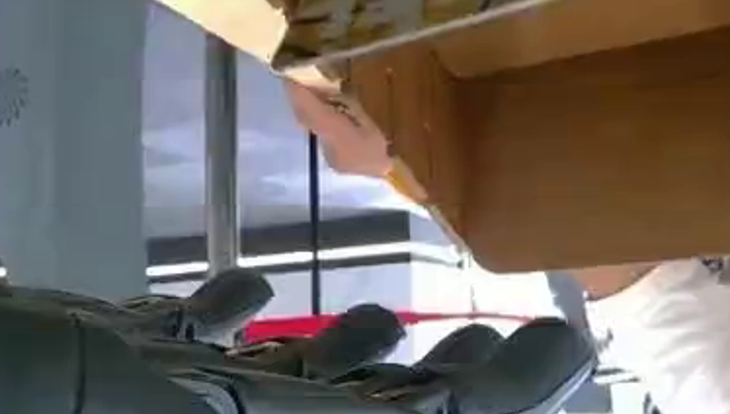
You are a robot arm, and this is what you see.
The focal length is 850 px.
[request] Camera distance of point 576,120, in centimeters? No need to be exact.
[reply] Roughly 25 cm.
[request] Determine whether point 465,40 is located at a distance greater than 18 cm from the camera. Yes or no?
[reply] Yes.
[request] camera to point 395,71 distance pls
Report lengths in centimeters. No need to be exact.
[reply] Roughly 23 cm.
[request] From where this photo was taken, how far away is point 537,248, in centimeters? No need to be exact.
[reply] Roughly 25 cm.
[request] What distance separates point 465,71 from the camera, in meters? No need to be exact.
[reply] Roughly 0.26 m.
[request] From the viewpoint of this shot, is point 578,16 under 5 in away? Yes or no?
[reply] No.
